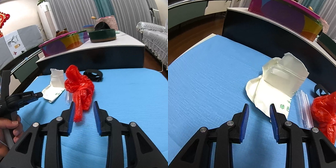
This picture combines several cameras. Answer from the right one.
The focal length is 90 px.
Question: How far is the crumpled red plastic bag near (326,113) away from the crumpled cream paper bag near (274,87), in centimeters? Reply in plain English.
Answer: Best guess: 12.3 centimetres.

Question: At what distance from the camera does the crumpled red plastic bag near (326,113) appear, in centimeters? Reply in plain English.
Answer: The depth is 12.5 centimetres.

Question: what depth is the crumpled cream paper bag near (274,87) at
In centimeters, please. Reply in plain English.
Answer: The crumpled cream paper bag near (274,87) sits about 18.9 centimetres away.

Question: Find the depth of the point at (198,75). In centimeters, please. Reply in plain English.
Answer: Roughly 15.4 centimetres from the viewpoint.

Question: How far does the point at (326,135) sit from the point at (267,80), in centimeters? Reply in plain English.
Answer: Around 17.5 centimetres.

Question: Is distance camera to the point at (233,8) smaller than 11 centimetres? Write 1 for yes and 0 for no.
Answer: 0

